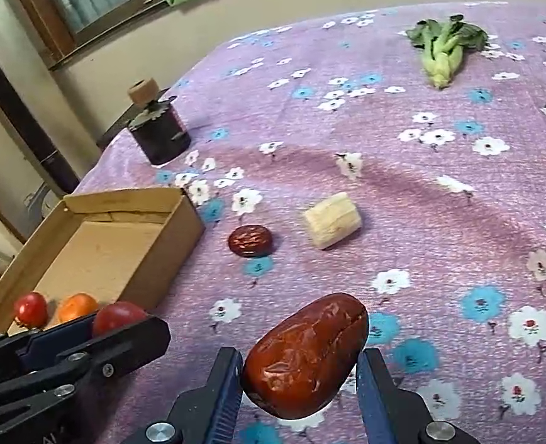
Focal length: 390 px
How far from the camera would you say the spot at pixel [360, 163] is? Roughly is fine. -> 10 inches, roughly.
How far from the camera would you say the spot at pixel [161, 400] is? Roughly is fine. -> 8 inches, roughly.
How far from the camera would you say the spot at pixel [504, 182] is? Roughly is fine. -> 9 inches, roughly.
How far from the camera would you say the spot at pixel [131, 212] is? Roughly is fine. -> 14 inches, roughly.
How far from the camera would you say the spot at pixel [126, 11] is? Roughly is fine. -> 62 inches, roughly.
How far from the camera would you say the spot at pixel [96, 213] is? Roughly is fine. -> 15 inches, roughly.
